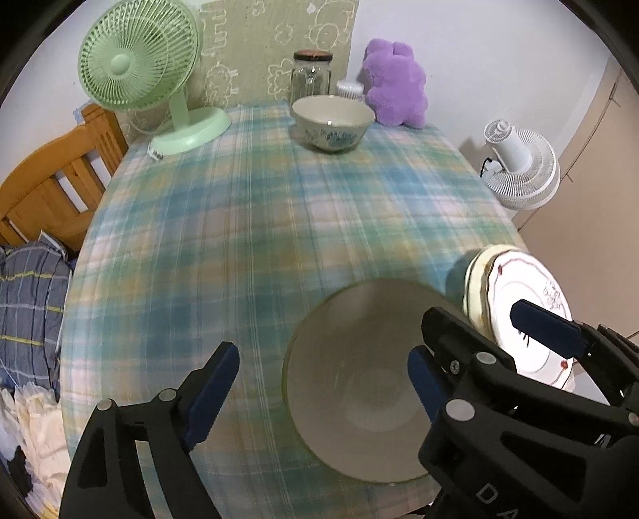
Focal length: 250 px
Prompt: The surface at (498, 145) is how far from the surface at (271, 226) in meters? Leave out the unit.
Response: 0.627

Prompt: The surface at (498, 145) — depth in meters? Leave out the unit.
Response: 0.452

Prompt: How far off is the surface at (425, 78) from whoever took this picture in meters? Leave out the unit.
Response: 0.367

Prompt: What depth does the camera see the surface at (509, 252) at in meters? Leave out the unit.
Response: 0.229

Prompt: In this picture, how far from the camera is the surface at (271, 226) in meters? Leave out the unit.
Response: 0.274

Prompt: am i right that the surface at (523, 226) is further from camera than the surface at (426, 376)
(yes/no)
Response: yes

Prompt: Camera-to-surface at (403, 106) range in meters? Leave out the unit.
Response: 0.393

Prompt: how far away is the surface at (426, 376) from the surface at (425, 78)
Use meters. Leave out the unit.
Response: 0.584

